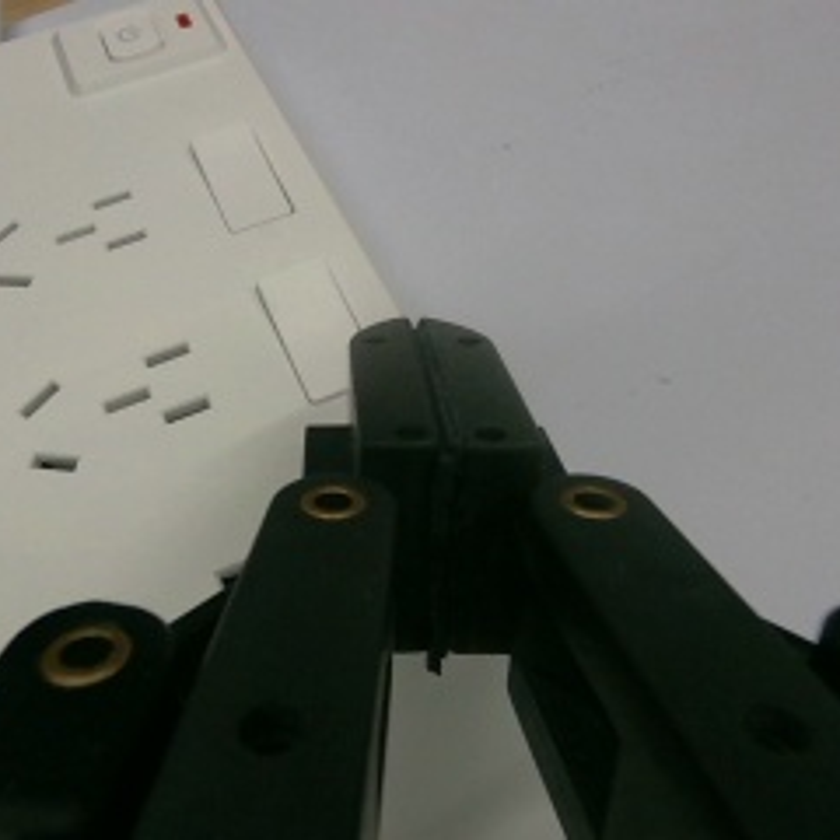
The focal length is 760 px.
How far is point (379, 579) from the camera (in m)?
0.07
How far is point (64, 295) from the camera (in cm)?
14.8
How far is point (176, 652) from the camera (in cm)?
6.5
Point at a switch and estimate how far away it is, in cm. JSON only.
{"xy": [232, 166], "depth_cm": 16.4}
